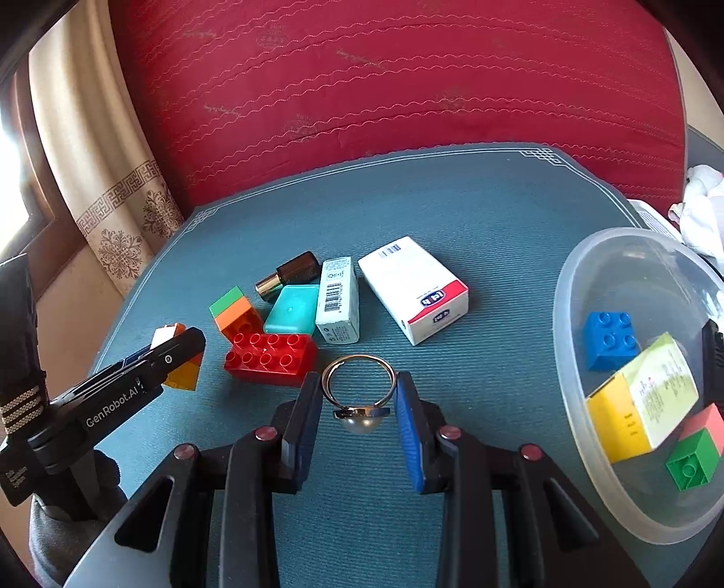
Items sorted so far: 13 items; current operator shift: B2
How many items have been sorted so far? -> So far, 13 items have been sorted.
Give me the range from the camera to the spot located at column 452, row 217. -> 26.1 cm
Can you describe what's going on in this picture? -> A gripper holds a ring above a blue-green surface scattered with toy bricks, small boxes and a brown bottle, with a clear plastic tub of more items on the right and another gripper on the left.
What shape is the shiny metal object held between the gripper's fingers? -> It is a round ring.
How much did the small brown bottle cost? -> Can't tell from the photo.
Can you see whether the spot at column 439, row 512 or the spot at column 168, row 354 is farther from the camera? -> the spot at column 168, row 354
